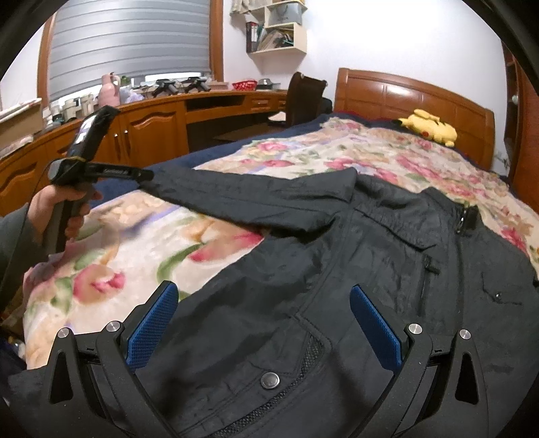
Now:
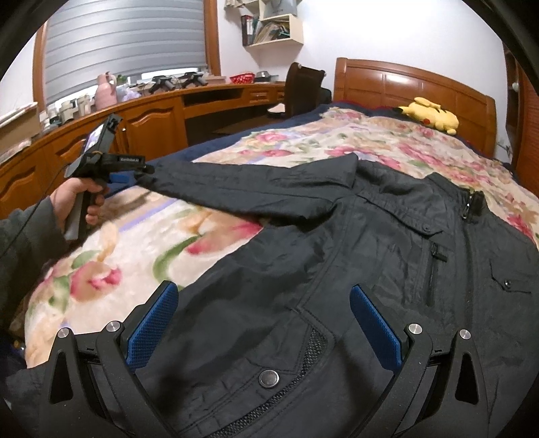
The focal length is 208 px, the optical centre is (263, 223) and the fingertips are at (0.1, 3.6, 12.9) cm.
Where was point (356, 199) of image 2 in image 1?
[353, 213]
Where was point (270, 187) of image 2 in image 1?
[271, 198]
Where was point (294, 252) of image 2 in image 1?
[294, 263]
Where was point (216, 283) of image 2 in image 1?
[221, 291]
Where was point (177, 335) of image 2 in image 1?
[182, 339]
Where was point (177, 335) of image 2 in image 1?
[183, 339]
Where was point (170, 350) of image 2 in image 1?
[175, 354]
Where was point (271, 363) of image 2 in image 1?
[272, 366]
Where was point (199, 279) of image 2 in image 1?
[204, 287]
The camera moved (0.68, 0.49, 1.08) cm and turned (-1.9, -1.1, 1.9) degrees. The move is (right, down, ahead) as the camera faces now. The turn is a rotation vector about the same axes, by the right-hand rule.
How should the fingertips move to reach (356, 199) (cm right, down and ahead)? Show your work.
Same point in image 1: (353, 213)
Lens distortion: small
Corrected for the turn = (353, 213) rotated by (1.9, 1.1, -1.9) degrees = (358, 203)
Shift in y = 203 - 199 = 4 px, too small to triangulate
Depth ≈ 26.4 cm
Right of the camera ≈ 12.7 cm
Down from the camera ≈ -3.3 cm
From the fingertips = (right, down, depth) - fingertips = (12.7, -3.3, 26.4) - (0.1, 3.6, 12.9) = (12.6, -6.9, 13.5) cm
Between the fingers? no
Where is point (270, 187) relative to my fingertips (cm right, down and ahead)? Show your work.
Same point in image 1: (271, 198)
Lens distortion: small
Corrected for the turn = (271, 198) rotated by (1.9, 1.1, -1.9) degrees = (274, 191)
Shift in x = 274 - 270 = 4 px, too small to triangulate
Depth ≈ 31.3 cm
Right of the camera = (x - centre x) · depth / focal length = (270 - 263) · 31.3 / 208 = 1.1 cm
Down from the camera = (y - centre y) · depth / focal length = (187 - 223) · 31.3 / 208 = -5.4 cm
From the fingertips = (right, down, depth) - fingertips = (1.1, -5.4, 31.3) - (0.1, 3.6, 12.9) = (1.0, -9.0, 18.4) cm
Between the fingers? no
